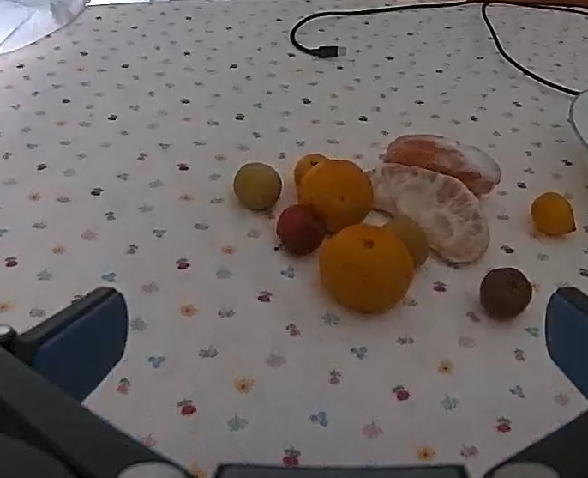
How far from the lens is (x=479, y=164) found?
35.7 cm

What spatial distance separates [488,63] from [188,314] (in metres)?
0.389

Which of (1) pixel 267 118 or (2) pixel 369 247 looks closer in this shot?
(2) pixel 369 247

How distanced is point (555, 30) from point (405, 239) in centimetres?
47.1

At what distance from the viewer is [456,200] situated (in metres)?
0.344

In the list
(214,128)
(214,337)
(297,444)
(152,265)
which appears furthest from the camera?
(214,128)

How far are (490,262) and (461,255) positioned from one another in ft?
0.068

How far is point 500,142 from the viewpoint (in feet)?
1.430

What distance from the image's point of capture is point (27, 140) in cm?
38.8

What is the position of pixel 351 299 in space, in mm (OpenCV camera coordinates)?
(26, 28, 290)

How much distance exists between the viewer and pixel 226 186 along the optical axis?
370 mm

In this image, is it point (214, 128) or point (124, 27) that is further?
point (124, 27)

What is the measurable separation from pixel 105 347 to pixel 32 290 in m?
0.181

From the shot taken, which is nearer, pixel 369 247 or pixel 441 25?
pixel 369 247

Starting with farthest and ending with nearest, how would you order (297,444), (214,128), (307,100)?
(307,100) → (214,128) → (297,444)

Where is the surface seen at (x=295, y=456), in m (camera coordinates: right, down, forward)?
(0.000, 0.084, 0.236)

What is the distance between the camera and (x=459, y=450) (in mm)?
241

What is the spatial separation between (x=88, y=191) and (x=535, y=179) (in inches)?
11.11

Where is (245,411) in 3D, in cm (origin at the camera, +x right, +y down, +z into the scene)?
(-2.0, 7.0, 25.1)

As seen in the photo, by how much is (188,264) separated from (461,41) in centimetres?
40.6

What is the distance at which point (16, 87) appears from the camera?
441mm

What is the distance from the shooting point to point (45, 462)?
65mm

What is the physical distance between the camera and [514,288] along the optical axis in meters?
0.292
